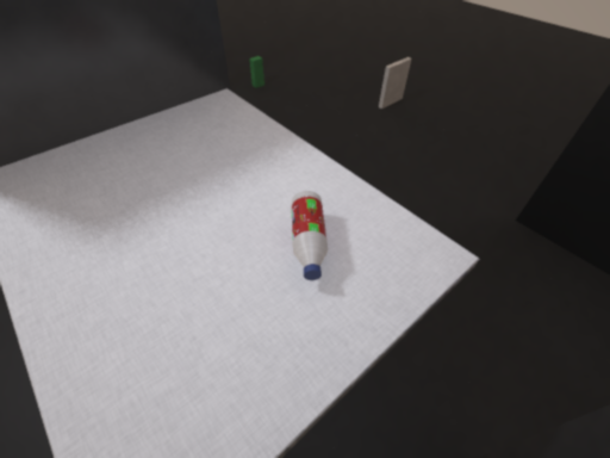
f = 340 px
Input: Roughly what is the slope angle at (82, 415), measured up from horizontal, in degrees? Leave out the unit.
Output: 0
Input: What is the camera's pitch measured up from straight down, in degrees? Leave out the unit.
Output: 42
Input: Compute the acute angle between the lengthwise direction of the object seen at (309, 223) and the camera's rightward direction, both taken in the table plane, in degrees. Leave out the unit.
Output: 87
